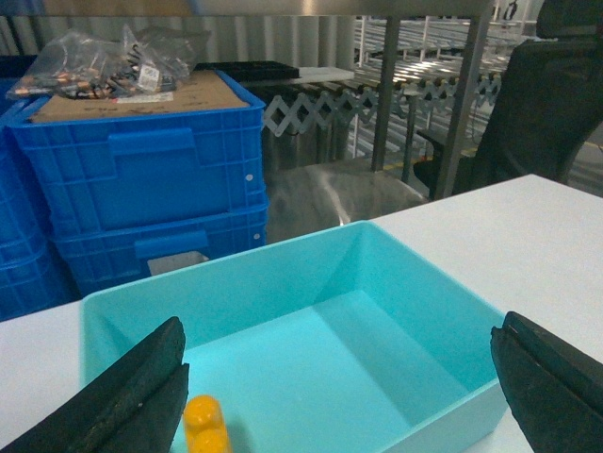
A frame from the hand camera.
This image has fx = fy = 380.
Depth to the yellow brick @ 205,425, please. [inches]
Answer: 11.1 inches
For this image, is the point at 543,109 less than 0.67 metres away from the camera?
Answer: no
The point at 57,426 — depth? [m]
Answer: 0.065 metres
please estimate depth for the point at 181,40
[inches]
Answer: 30.6 inches
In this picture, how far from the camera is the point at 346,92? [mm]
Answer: 1618 millimetres
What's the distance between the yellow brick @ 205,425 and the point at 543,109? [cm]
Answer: 131.7 centimetres
